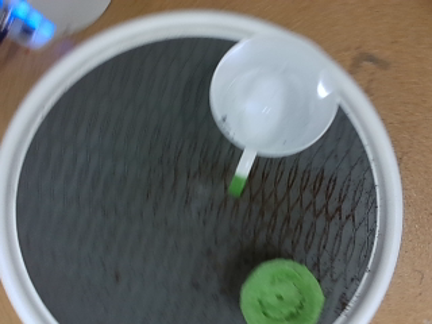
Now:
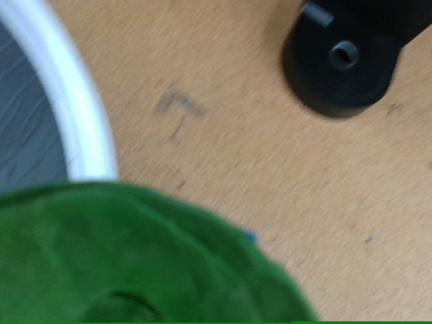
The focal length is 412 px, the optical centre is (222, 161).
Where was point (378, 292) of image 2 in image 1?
out of view
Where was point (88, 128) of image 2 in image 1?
[375, 127]
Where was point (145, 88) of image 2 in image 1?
[338, 55]
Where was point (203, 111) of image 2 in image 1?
[387, 62]
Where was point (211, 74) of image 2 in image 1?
[389, 30]
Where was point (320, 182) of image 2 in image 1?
out of view
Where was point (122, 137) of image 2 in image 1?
hidden
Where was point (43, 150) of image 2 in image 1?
[350, 143]
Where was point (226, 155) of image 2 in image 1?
[411, 96]
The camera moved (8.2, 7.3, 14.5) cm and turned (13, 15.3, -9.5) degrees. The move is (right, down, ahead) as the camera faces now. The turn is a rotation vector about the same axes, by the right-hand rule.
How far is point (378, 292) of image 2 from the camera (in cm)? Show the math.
Match in image 1: out of view, so can't triangulate
Estimated depth ≈ 39.5 cm
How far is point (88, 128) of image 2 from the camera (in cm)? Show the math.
Match in image 1: (375, 127)
Lens distortion: small
Corrected for the turn = (375, 127) rotated by (-13, -15.3, 9.5) degrees = (255, 236)
Shift in x = 255 − 88 = 167 px
Pixels from centre = 255 − 222 = 33 px
Depth = (focal length × move right − pixels from centre × move ahead) ÷ shift = (412 × 8.2 − 33 × 14.5) ÷ 167 = (3378.4 − 478.5) ÷ 167 = 2899.9 ÷ 167 = 17.4 cm
